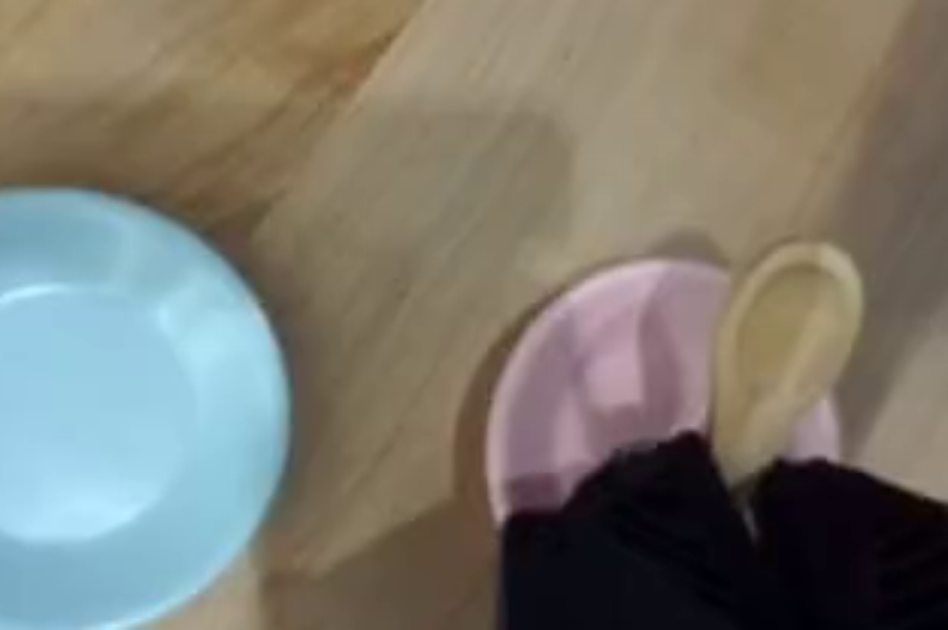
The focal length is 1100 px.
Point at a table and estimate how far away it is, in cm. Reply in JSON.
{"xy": [425, 25], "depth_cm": 22.2}
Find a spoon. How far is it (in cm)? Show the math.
Pixel: (785, 340)
Opposite edges: (718, 331), (832, 388)
Apparent size = √((832 - 718)² + (388 - 331)²) = 127 px
Actual size ≈ 2.3 cm
Distance = focal length × actual size / apparent size = 1100 × 2.3 / 127 = 19.9 cm
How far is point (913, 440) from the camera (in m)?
0.26
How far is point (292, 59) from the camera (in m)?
0.21
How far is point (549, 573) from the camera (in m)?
0.15
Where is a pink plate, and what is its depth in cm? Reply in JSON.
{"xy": [586, 389], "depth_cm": 21.9}
